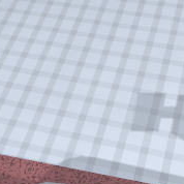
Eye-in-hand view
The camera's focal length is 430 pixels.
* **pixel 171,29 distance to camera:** 0.57m
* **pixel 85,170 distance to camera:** 0.45m
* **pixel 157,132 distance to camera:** 0.47m
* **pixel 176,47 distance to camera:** 0.55m
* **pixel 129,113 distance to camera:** 0.49m
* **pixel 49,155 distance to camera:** 0.47m
